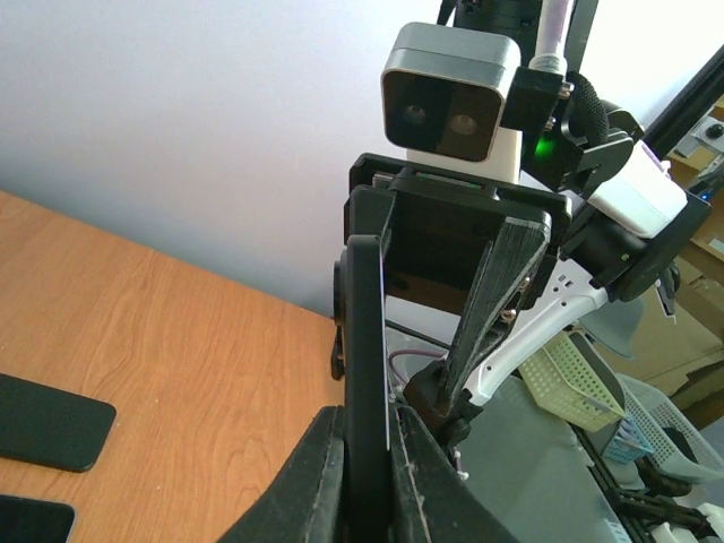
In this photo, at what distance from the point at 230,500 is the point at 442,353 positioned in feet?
1.770

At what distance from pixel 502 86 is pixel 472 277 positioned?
87 mm

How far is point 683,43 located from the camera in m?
0.656

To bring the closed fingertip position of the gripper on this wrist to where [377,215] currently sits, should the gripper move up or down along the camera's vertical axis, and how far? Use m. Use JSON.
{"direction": "up", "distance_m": 0.059}

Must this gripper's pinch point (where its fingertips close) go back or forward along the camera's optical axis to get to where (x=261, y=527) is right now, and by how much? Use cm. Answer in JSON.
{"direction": "back", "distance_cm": 4.3}

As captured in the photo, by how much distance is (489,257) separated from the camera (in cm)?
17.4

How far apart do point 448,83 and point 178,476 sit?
43.0 centimetres

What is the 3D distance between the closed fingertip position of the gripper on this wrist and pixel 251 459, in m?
0.436

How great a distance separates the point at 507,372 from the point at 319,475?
19.16 inches

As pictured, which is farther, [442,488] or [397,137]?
[397,137]

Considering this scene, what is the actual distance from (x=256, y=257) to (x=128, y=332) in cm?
27.4

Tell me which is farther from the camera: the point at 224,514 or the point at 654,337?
the point at 654,337

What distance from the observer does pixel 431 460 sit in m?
0.067

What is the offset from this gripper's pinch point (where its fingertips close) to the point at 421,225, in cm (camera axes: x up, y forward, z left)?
(5.6, 10.2, -2.7)

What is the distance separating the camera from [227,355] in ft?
1.910

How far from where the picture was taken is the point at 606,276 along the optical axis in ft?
1.497

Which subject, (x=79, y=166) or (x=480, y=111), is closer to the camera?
(x=480, y=111)

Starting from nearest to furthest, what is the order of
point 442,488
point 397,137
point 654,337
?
point 442,488 < point 397,137 < point 654,337

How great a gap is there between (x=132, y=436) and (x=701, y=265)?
3916 mm

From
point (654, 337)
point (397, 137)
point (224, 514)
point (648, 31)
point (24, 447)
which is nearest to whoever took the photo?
point (397, 137)

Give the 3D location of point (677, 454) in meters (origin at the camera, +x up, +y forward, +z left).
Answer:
(-0.527, 1.271, -0.925)

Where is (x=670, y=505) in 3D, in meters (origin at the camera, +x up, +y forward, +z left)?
(-0.454, 0.855, -0.609)

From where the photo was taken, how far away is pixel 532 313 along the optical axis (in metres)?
0.497

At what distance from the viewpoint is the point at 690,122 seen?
2.283ft

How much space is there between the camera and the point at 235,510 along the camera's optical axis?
42.6 cm

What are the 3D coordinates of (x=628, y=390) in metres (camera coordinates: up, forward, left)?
(-0.396, 1.471, -0.906)

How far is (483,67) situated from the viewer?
141mm
